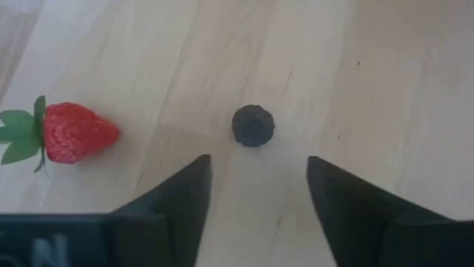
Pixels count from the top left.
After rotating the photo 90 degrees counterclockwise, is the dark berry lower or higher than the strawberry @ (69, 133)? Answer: Higher
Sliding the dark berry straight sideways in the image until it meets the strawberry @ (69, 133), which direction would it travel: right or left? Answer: Left
